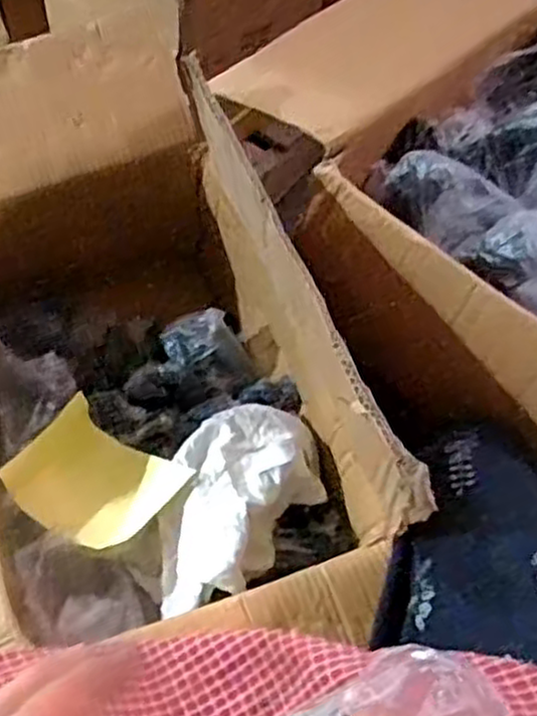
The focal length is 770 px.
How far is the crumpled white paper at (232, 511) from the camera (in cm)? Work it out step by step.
Edge pixels: (309, 428), (160, 613)
Physical size ~ 24.9 cm
Size in pixels = sqrt((309 - 160)**2 + (613 - 428)**2) = 238 px
Depth = focal length * physical size / size in pixels = 770 * 24.9 / 238 = 80.6 cm
